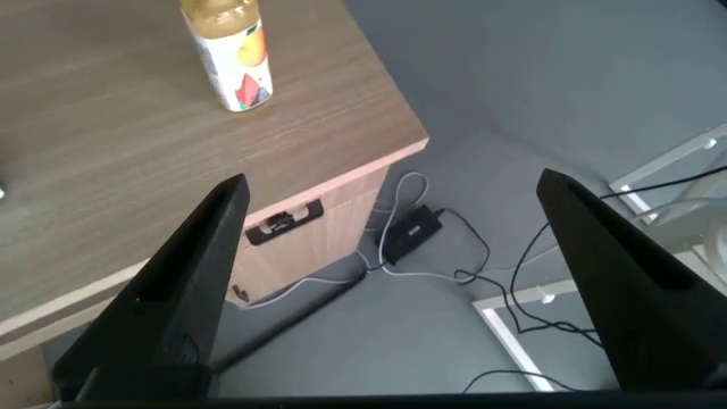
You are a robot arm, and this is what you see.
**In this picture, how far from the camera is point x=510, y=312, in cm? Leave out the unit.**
114.5

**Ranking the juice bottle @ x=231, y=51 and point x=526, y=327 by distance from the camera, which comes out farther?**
point x=526, y=327

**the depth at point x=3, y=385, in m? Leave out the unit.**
0.770

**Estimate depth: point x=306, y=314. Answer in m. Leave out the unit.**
1.061

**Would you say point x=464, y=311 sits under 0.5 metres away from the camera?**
no

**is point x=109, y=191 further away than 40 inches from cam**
no

